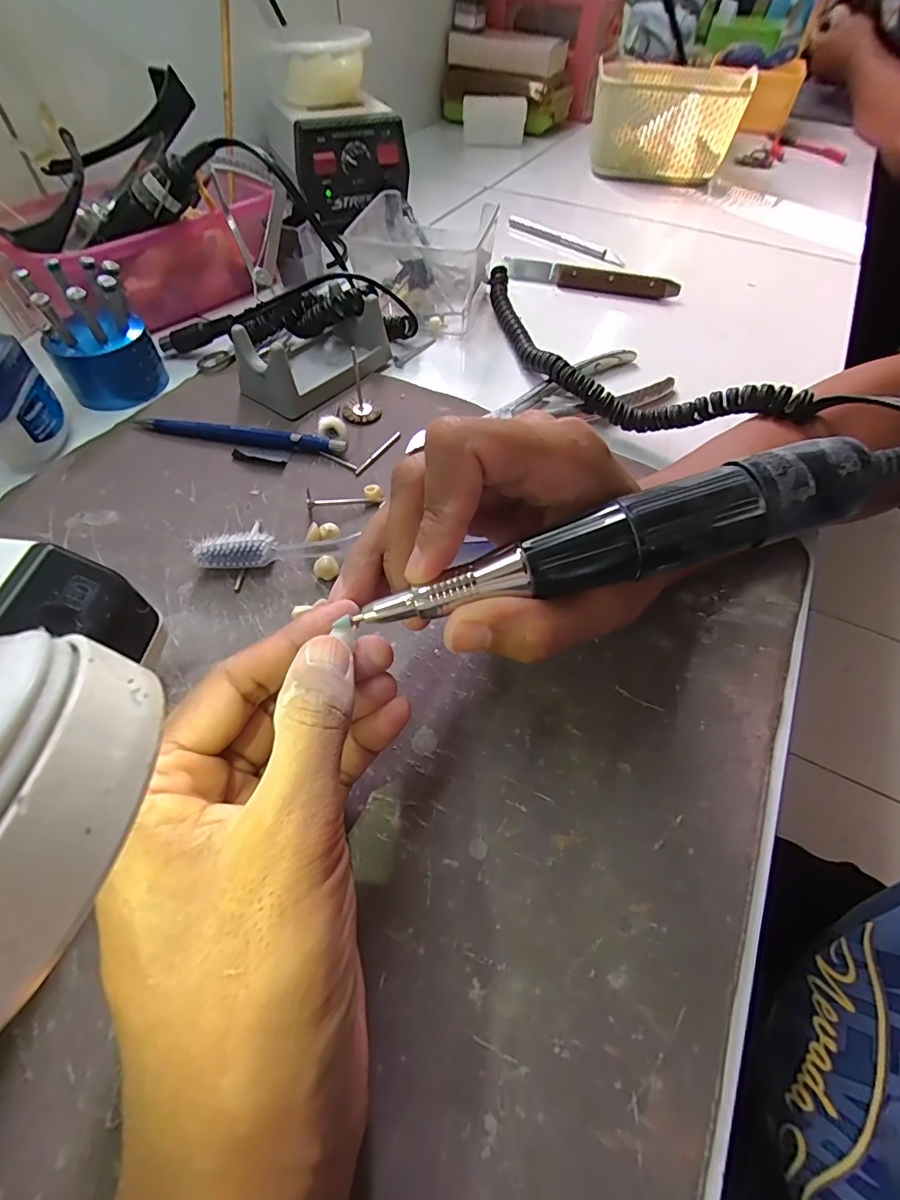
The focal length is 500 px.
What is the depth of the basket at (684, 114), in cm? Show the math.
Opposite edges: (593, 101), (750, 101)
Physical size across the view ~ 18.8 cm
Size in the image = 750 - 593 = 157 px
Depth = focal length * physical size / size in the image = 500 * 18.8 / 157 = 59.9 cm
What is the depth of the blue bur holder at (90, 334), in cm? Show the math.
Opposite edges: (52, 258), (128, 410)
Physical size across the view ~ 10.6 cm
Size in the image = sqrt((128 - 52)**2 + (410 - 258)**2) = 170 px
Depth = focal length * physical size / size in the image = 500 * 10.6 / 170 = 31.2 cm
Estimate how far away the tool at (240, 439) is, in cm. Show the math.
Opposite edges: (134, 424), (346, 448)
Physical size across the view ~ 12.8 cm
Size in the image = sqrt((346 - 134)**2 + (448 - 424)**2) = 213 px
Depth = focal length * physical size / size in the image = 500 * 12.8 / 213 = 30.0 cm
